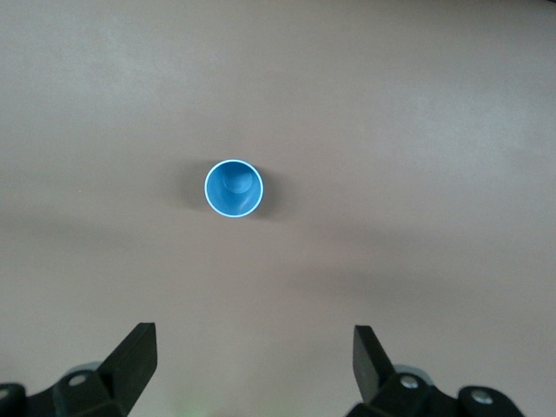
> Gripper needs to go left or right to reach the light-blue cup?
1: left
2: right
1
> up or down in the picture so the gripper points at the light-blue cup
1: up
2: down
1
> fingertips to the light-blue cup, forward component along the tool axis only?
1: 764 millimeters
2: 403 millimeters
2
